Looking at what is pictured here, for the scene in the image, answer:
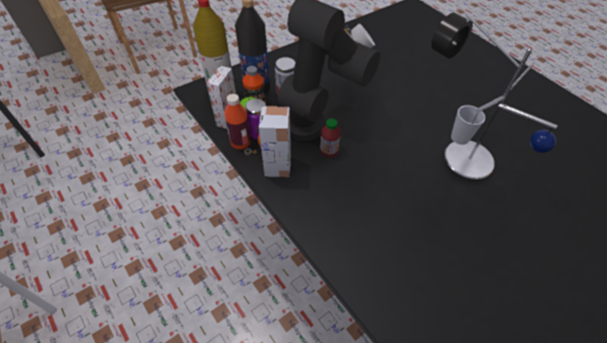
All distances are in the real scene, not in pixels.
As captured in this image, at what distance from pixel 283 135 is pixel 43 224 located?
153.9 centimetres

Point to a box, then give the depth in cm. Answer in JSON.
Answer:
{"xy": [220, 93], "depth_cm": 107.0}

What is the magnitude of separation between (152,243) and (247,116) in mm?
1032

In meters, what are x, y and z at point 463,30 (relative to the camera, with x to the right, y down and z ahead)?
(0.412, -0.363, 0.938)

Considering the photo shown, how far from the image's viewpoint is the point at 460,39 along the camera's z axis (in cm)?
95.6

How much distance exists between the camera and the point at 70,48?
218.6 cm

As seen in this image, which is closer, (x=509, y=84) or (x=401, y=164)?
(x=509, y=84)

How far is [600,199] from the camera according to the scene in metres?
1.032

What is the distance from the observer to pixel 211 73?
119.4 cm

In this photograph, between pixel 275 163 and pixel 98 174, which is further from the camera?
pixel 98 174

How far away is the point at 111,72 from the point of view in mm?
2567

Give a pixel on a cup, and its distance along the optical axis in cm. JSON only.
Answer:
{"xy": [464, 127], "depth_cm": 87.5}

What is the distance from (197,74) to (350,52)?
181.7 cm

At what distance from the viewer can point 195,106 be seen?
1.242 metres

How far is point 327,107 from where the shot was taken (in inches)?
49.17

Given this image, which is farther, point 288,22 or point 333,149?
point 333,149

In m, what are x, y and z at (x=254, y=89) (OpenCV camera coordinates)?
(-0.147, -0.251, 1.172)

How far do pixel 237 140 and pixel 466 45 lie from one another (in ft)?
3.341

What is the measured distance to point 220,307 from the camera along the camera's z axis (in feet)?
5.408

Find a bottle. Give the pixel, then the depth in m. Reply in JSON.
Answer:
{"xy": [330, 139], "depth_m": 1.055}
